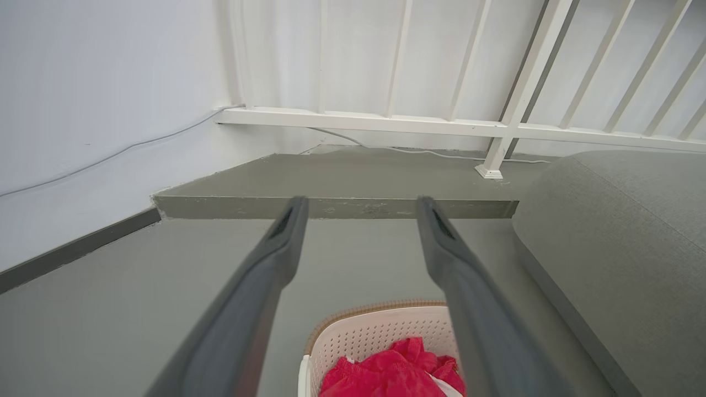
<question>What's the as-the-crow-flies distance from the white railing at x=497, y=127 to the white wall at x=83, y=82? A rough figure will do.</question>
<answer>997 mm</answer>
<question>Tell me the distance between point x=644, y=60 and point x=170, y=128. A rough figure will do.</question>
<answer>1328 mm</answer>
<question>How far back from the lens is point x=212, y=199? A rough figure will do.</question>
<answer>710 mm</answer>
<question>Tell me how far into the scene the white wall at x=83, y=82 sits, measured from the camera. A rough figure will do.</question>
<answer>481 mm</answer>
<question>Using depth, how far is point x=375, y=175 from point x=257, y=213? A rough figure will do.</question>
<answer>370 mm</answer>
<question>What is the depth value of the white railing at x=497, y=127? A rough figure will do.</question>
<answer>814 mm</answer>
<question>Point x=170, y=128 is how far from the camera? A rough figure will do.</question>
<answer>636 mm</answer>
